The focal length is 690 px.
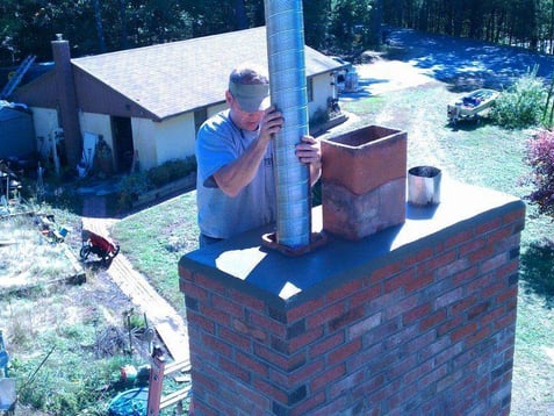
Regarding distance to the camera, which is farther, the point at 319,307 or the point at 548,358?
the point at 548,358

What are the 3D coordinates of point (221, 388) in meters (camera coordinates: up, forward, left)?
(-0.75, 2.88, 0.23)

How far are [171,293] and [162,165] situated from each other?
7288mm

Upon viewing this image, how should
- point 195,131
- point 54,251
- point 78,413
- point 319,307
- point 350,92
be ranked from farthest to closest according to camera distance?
1. point 350,92
2. point 195,131
3. point 54,251
4. point 78,413
5. point 319,307

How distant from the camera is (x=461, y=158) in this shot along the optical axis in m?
18.6

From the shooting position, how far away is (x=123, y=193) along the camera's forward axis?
1664 cm

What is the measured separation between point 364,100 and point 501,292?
23.7 meters

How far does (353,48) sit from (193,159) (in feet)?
73.5

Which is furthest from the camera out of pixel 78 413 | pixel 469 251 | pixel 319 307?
pixel 78 413

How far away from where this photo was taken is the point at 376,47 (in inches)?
1515

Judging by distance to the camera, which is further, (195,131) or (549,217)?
(195,131)

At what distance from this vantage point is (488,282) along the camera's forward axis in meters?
3.27

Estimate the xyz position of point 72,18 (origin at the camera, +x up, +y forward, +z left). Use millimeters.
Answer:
(8681, 31617, 9346)

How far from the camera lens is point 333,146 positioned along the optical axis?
9.60 feet

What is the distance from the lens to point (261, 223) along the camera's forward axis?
3.62 meters

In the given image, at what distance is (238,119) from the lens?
351 centimetres

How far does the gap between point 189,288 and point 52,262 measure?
10.2 metres

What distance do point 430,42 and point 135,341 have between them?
34.7m

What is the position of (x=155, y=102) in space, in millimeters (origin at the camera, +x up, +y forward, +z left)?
(2837, 18674, 3292)

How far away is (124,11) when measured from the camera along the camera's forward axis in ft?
105

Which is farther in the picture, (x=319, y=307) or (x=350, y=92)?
(x=350, y=92)

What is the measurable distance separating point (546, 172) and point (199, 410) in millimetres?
11082

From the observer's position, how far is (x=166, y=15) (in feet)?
109
